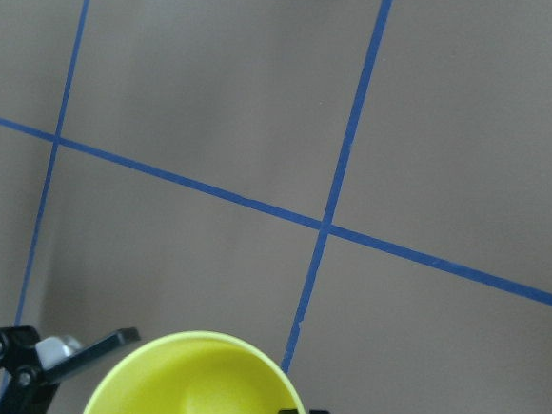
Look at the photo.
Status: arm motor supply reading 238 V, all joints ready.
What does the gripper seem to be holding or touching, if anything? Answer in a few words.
Possibly a yellow, round-rimmed object
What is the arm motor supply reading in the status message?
The arm motor supply reads 238 V.
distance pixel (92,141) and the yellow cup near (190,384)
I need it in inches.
17.5
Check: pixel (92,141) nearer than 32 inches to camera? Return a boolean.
true
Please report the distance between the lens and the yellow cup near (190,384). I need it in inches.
8.7
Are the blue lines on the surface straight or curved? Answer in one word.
Straight
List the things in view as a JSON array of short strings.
["yellow round-rimmed object", "black and silver gripper part", "grey surface", "blue lines"]
